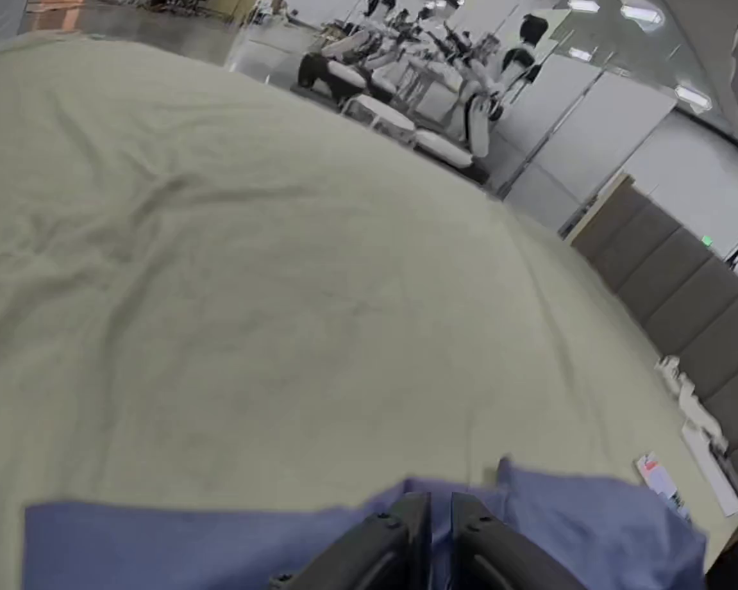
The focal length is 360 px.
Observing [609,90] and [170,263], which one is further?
[609,90]

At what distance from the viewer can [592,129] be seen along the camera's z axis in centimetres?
261.8

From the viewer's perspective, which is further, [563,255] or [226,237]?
[563,255]

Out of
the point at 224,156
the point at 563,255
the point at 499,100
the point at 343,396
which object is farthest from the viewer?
the point at 499,100

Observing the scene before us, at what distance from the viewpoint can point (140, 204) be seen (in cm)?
28.2

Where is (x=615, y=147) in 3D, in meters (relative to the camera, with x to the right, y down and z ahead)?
(1.905, -1.282, 2.340)

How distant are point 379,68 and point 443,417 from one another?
5.56 metres

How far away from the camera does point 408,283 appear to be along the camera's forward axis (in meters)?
0.39

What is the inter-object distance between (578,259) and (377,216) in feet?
2.98

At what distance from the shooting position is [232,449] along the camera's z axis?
17.3cm

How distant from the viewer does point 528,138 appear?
3398mm

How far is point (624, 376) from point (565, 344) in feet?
0.57

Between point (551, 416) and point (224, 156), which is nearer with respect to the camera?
point (551, 416)

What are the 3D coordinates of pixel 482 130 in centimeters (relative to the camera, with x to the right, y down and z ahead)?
(79.6, -126.8, 249.9)

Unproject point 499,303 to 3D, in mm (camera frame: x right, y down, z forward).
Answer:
(178, 10, 476)

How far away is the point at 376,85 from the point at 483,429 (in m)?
4.99

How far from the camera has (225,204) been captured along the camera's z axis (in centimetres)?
34.4

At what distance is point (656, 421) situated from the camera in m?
0.46

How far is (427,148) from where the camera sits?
7.914 ft

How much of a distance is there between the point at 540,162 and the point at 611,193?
231.0cm

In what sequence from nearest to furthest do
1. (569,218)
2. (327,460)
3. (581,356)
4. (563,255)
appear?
1. (327,460)
2. (581,356)
3. (563,255)
4. (569,218)

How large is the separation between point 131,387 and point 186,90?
60.7 centimetres

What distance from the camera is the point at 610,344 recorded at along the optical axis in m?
0.61
